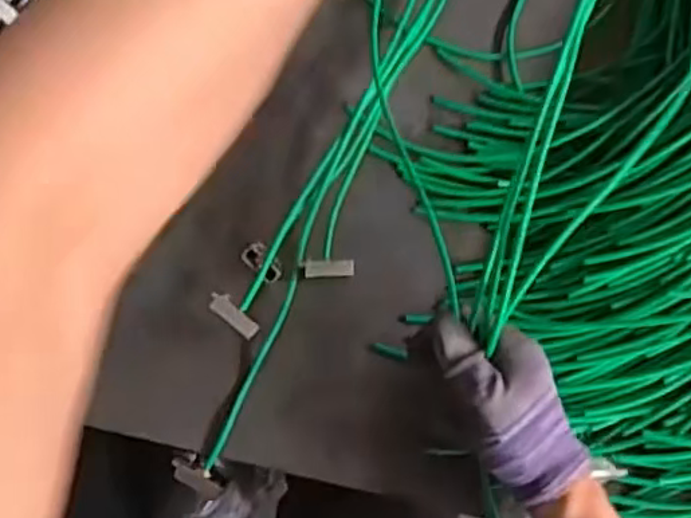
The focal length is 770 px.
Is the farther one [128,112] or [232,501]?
[232,501]

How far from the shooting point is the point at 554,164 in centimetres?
52.6

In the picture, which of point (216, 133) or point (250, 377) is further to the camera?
point (250, 377)

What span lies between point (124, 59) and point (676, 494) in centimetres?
42.5

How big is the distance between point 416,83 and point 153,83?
1.217ft

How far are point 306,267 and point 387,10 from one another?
19.6 centimetres

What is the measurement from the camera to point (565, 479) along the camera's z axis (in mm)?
413

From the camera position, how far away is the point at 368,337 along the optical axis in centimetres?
52.0

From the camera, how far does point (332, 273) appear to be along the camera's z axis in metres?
0.51

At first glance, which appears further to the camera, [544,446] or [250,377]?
[250,377]

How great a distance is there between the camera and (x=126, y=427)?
0.49m

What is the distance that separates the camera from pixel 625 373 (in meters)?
0.48

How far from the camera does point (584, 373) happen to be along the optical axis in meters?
0.49

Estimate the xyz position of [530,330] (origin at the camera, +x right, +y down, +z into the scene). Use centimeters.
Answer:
(12.1, 4.7, 50.2)

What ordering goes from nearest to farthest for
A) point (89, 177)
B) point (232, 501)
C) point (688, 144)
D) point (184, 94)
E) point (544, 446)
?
point (89, 177)
point (184, 94)
point (544, 446)
point (688, 144)
point (232, 501)

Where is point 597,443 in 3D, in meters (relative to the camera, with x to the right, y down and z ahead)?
(0.162, 0.119, 0.492)

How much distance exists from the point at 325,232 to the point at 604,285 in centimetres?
18.4

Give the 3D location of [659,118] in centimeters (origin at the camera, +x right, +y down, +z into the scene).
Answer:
(20.6, -9.2, 51.0)

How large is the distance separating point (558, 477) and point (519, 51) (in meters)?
0.32

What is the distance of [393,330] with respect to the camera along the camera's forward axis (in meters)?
0.52

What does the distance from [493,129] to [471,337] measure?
0.18 m

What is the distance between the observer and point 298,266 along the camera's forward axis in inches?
19.97

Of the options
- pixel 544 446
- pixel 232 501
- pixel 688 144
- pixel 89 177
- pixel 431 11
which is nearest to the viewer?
pixel 89 177
